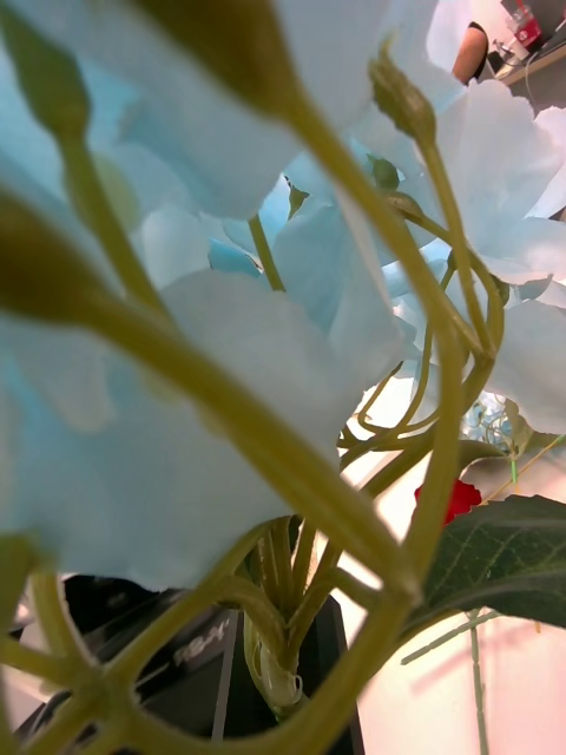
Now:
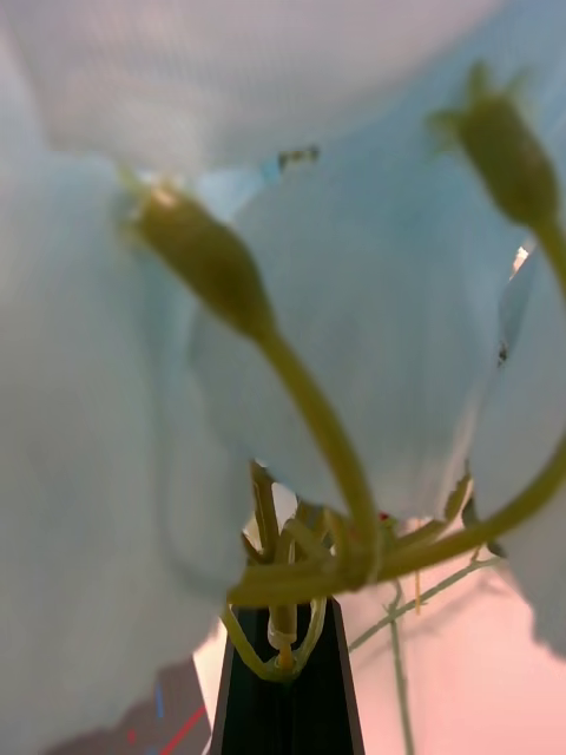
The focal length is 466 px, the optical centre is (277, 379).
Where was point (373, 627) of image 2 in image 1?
[452, 631]
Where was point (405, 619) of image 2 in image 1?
[486, 628]
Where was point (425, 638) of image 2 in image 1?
[506, 649]
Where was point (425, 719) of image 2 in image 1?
[502, 726]
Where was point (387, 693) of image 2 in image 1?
[464, 695]
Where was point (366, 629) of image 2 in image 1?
[445, 632]
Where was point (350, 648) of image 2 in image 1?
[428, 648]
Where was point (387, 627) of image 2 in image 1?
[467, 632]
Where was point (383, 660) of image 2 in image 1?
[461, 664]
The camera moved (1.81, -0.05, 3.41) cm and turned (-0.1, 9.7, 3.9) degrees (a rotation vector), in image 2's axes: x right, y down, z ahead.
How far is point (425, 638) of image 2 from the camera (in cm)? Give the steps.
Match in image 1: (506, 649)
Lens distortion: small
Corrected for the turn = (506, 649) rotated by (0.1, -9.7, -3.9) degrees = (431, 617)
Shift in y = 617 - 638 = -21 px
Pixels from centre = 617 - 379 = 238 px
Depth = (focal length * move down - pixels from centre * move ahead) / shift = (466 * (-0.05) - 238 * 3.41) / (-21) = (-23.3 - 811.58) / (-21) = -834.88 / (-21) = 39.8 cm
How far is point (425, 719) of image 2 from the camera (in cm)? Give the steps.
Match in image 1: (502, 726)
Lens distortion: too large to triangulate
Depth ~ 35.6 cm
